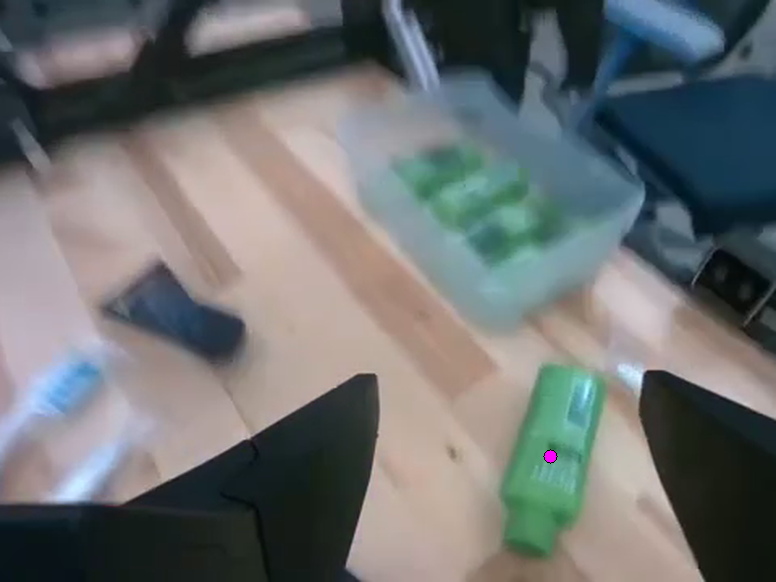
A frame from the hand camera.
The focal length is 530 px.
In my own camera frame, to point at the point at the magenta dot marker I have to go down.
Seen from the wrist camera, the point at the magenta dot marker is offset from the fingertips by 2.9 centimetres to the right.
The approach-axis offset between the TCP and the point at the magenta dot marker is 11.3 centimetres.
